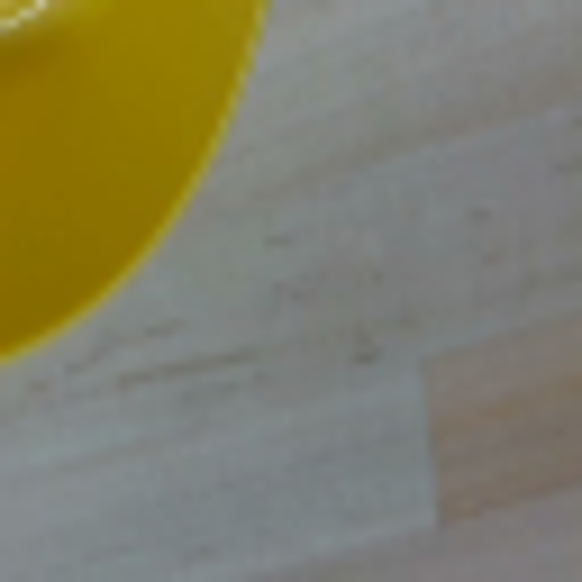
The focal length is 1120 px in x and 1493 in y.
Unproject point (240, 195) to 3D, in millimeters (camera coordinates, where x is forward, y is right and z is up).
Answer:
(216, -10, 14)

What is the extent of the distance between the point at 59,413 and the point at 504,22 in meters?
0.106

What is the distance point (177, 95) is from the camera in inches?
6.58

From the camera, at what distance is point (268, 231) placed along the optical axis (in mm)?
220

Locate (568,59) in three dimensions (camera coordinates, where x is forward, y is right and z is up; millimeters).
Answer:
(211, 51, 32)

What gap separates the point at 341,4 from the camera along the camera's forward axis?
0.665ft

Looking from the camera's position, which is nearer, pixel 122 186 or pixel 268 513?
pixel 122 186

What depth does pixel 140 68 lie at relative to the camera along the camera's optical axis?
17.6 centimetres

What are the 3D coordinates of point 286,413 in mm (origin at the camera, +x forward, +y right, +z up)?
(238, -1, -20)

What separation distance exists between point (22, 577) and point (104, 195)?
10.4cm

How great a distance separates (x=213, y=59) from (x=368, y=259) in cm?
7.2

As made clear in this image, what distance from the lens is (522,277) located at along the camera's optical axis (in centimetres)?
22.9

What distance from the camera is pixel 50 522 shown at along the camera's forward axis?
0.245 meters

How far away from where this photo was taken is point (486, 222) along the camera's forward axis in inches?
8.80

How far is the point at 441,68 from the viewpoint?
0.688 feet

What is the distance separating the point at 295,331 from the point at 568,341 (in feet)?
0.184

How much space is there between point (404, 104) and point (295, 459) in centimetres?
6.5

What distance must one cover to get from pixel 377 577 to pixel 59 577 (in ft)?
0.237

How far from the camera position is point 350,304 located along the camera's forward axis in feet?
0.749
